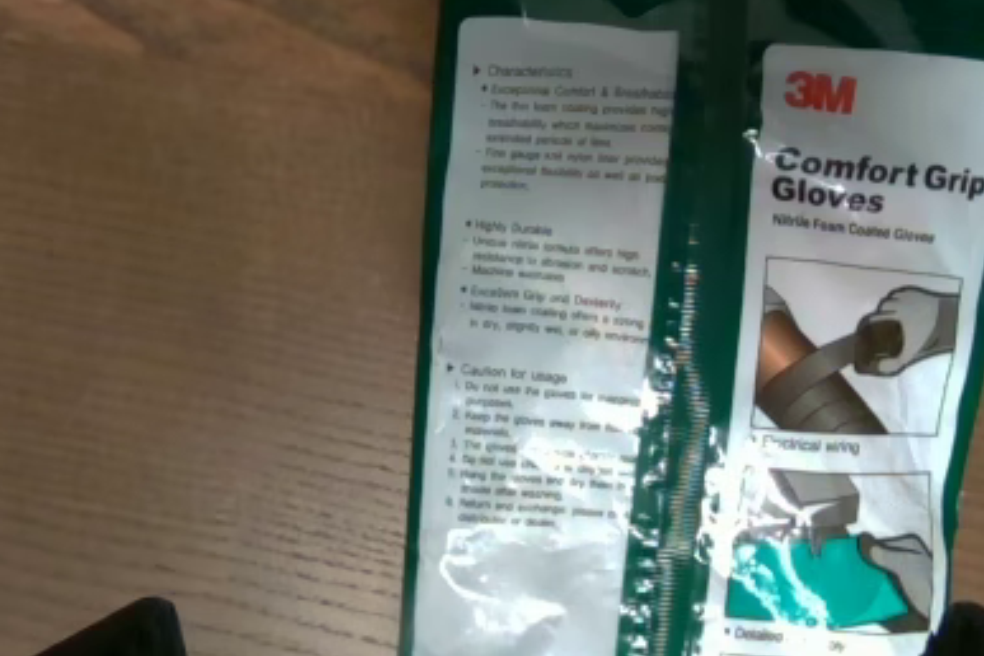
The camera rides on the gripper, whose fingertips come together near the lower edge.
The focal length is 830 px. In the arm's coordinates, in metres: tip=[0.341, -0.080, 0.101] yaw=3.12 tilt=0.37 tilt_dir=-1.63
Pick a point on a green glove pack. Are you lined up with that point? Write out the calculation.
Green glove pack: at (741, 67)
Going straight down, the gripper lands at: (537, 466)
Offset right in the image ≈ 0.044 m
Offset up in the image ≈ 0.090 m
Image right, in the arm's axes = (cos(yaw), sin(yaw)) = (cos(3.12), sin(3.12)) = (-1.000, 0.022)
Image up, in the arm's axes = (-sin(yaw), cos(yaw)) = (-0.022, -1.000)
Move = offset right × image right + offset up × image up = 0.044 × (-1.000, 0.022) + 0.090 × (-0.022, -1.000) = (-0.046, -0.089) m
Goal = tip + move = (0.341, -0.080) + (-0.046, -0.089) = (0.295, -0.169) m
Length of the move = √((-0.046)² + (-0.089)²) = 0.100 m
Lined up (within 0.02 m)? 0.100 ≥ 0.02, so no
